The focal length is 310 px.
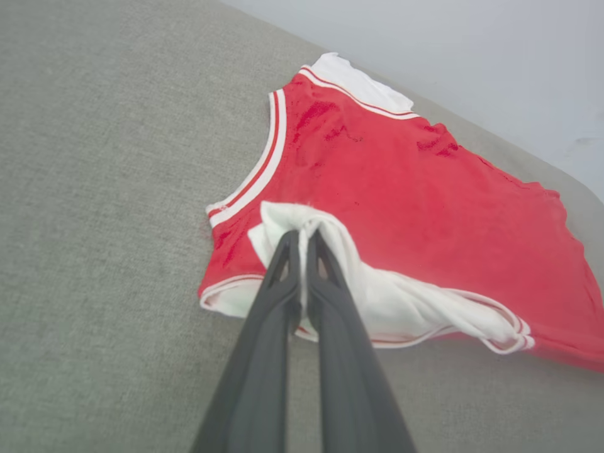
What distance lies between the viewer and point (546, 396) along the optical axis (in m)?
0.268

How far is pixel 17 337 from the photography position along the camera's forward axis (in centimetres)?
15.6

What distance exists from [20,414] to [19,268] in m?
0.071

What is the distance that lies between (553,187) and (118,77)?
611mm

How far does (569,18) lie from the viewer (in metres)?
0.514

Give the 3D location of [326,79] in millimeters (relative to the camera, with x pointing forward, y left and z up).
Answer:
(349, -28, 170)

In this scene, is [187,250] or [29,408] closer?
[29,408]

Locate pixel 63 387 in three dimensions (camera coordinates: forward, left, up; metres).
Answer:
(0.155, 0.117, -0.079)

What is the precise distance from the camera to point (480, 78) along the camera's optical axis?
62.5 centimetres

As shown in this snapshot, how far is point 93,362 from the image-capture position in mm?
163

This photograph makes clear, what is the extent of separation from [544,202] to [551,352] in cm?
22.3

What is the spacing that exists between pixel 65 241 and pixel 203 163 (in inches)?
3.95

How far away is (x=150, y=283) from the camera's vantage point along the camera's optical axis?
0.188 metres

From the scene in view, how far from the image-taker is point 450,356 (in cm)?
24.5

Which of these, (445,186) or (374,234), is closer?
(374,234)

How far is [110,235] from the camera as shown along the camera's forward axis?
0.627 ft

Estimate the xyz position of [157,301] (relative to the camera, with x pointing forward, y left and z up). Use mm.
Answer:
(185, 84, -43)

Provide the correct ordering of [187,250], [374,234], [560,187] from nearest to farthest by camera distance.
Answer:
1. [187,250]
2. [374,234]
3. [560,187]

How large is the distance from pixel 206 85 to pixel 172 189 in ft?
0.403

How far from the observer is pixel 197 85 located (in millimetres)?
280

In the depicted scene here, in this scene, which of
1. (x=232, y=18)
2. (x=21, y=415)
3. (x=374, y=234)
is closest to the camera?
(x=21, y=415)

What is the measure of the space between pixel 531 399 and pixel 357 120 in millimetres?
312

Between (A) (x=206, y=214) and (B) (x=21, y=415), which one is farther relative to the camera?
(A) (x=206, y=214)
